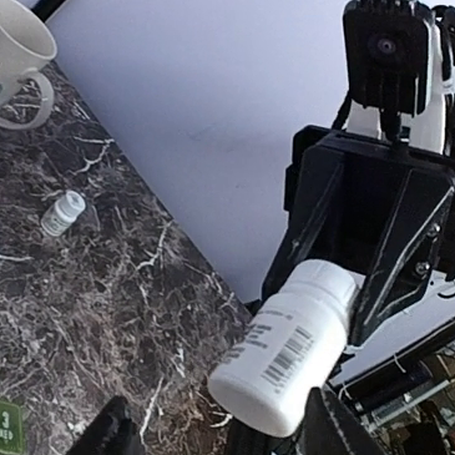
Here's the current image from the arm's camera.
<question>Stretching a string straight from the camera to each, which of the white pill bottle at column 287, row 355 or the cream mug needs less string?</question>
<answer>The white pill bottle</answer>
<question>In standard image coordinates, is the x value of the cream mug less than half the image width?</question>
<answer>Yes</answer>
<question>If you widened the canvas to add room next to the white pill bottle at column 287, row 355 on the side away from the cream mug, which edge would you extend, left or right?</question>
<answer>Right</answer>
<question>Suppose you skip the cream mug except when it is nearer the camera than the white pill bottle at column 287, row 355. Do you skip the cream mug?</question>
<answer>Yes</answer>
<question>Scanning the photo from top to bottom, do you reach the cream mug before the white pill bottle at column 287, row 355?</question>
<answer>Yes</answer>
<question>Using top-left origin pixel coordinates, which of the white pill bottle at column 287, row 355 or the cream mug has the minimum vertical coordinate?</question>
<answer>The cream mug</answer>
